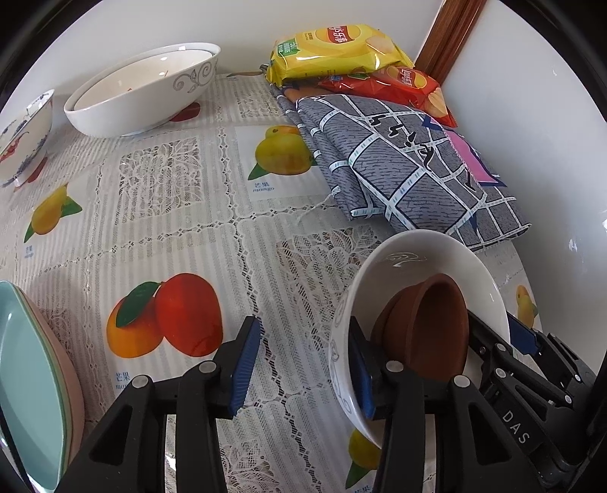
Depth reading at the spot at (470, 311)? Answer in m. Leave out the unit.
0.119
Which is the far one, the spot at (197, 143) or the spot at (127, 336)?
spot at (197, 143)
what depth is the spot at (201, 90) at
Answer in m. Leave out the unit.
0.175
I want to know how far the spot at (470, 311) is from the spot at (197, 143). Answer in m. Leave out the unit.
0.255
What depth does the camera see the spot at (205, 75) at? Answer in m. Leave out the unit.
0.161
Depth to the spot at (334, 190), please. Answer in m. Leave out the unit.
0.179
camera to the spot at (131, 165) distance pls
Answer in m. Leave out the unit.
0.158
